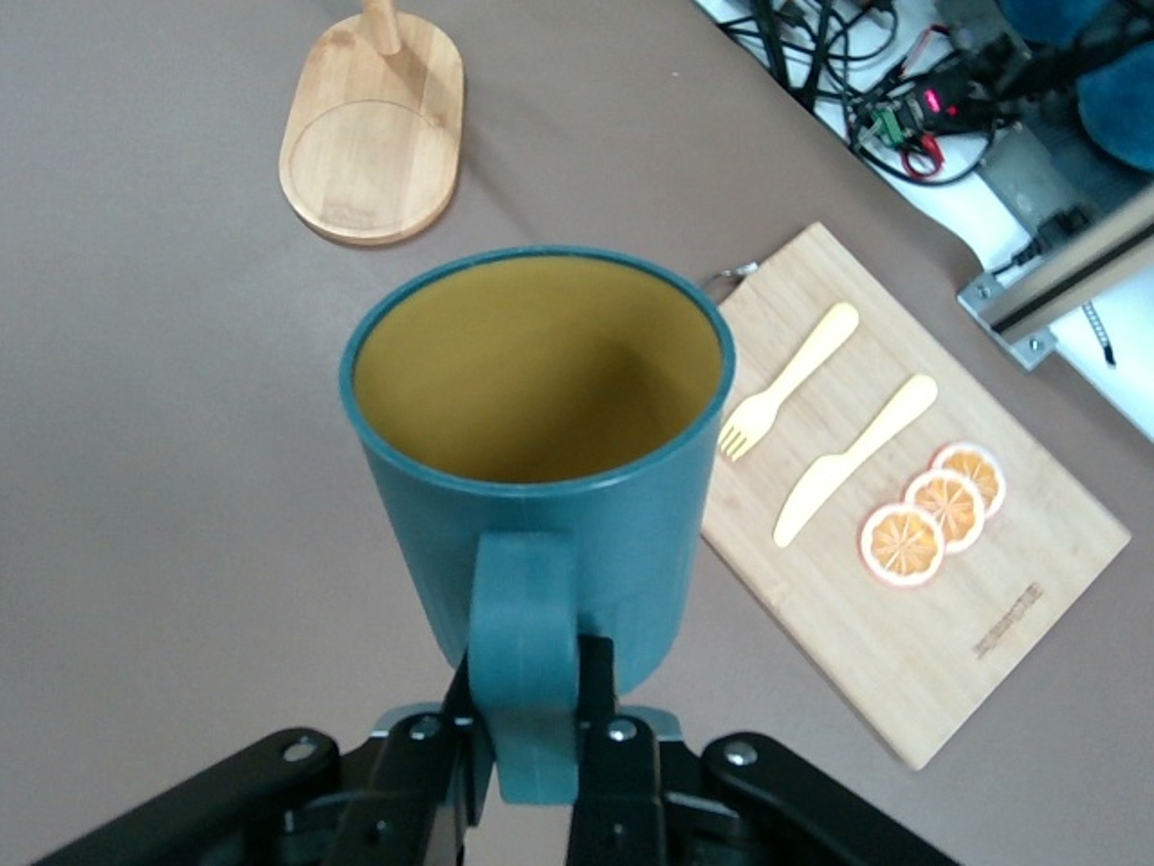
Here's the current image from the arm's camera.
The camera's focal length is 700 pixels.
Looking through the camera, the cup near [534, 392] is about 18.9 cm away.
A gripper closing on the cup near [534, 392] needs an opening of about 6.8 cm.
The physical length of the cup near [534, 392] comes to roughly 10.8 cm.
